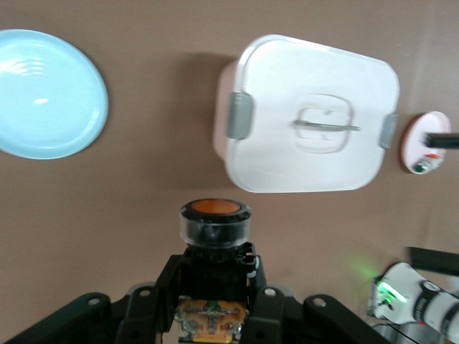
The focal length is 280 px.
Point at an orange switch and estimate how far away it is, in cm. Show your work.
Position in the image: (214, 223)
Opposite edges: (181, 223), (249, 223)
Apparent span = 249 - 181 = 68 px
Real span ≈ 3.3 cm
Depth = focal length × real span / apparent span = 280 × 3.3 / 68 = 13.6 cm
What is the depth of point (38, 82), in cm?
41.5
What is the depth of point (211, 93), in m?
0.53
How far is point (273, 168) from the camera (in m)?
0.45
